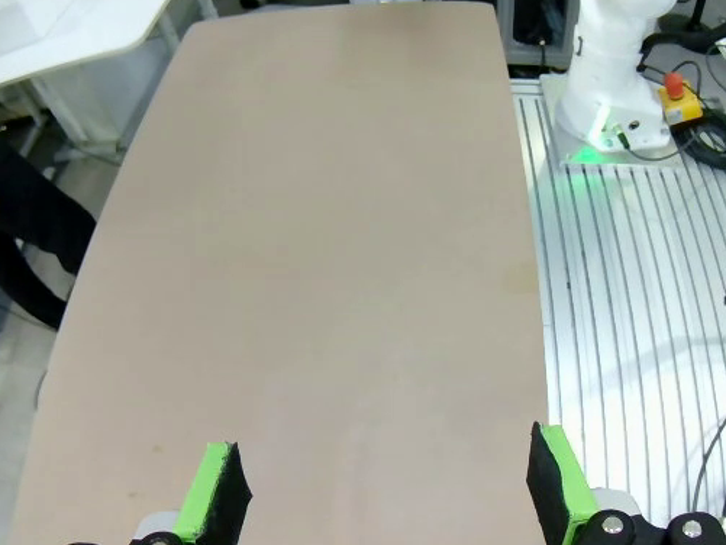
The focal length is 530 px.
What's nearer the camera in this picture, the surface at (94, 47) or the surface at (678, 89)?
1) the surface at (678, 89)
2) the surface at (94, 47)

1

The surface at (220, 244) is how far from the camera?
1) 662 millimetres
2) 436 millimetres

1

I'd like to know the distance between the surface at (220, 244) and the surface at (541, 328).
1) 77 millimetres
2) 134 millimetres
3) 406 millimetres
4) 234 millimetres

3

Roughly how far is the surface at (487, 138) from the surface at (94, 47) in the actual scene?
1) 434 millimetres
2) 97 millimetres
3) 206 millimetres
4) 916 millimetres

4

What is the distance between the camera and the surface at (620, 164)?
1) 853 millimetres
2) 563 millimetres

1

Tell me the distance from the viewpoint to the surface at (541, 328).
1) 123 millimetres
2) 1187 millimetres
3) 261 millimetres
4) 557 millimetres

4

I want to know how far the surface at (487, 138) is from the camera.
1) 2206 millimetres
2) 712 millimetres
3) 1254 millimetres

2

